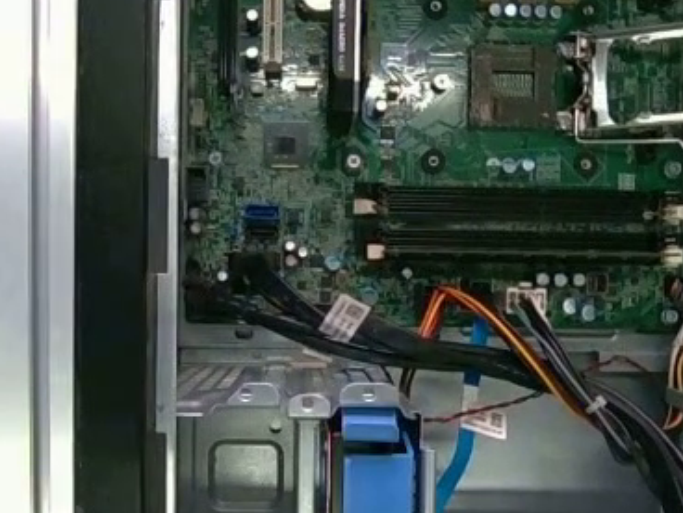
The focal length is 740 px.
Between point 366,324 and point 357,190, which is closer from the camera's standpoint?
point 366,324

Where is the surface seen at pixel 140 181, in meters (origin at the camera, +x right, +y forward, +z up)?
(-0.055, 0.199, 0.020)

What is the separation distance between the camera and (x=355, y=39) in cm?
29.3

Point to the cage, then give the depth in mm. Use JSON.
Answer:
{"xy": [253, 447], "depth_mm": 366}

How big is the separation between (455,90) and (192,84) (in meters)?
0.128

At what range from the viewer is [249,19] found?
1.159 feet

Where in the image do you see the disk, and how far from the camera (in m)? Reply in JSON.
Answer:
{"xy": [377, 493], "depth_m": 0.215}

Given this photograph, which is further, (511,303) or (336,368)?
(511,303)

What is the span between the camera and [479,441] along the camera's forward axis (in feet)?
1.234

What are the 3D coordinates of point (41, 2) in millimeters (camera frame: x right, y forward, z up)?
(-153, 378, 130)

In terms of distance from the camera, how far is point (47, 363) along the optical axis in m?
0.370

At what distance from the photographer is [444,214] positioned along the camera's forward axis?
13.98 inches

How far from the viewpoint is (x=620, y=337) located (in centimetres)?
37.2

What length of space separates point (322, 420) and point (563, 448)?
8.14 inches

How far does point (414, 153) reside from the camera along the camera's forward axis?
36.4 cm

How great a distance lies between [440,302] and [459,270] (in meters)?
0.034

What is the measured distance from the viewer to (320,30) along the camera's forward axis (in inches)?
14.22

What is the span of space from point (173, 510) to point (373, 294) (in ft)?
0.558

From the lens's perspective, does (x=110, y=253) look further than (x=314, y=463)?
No
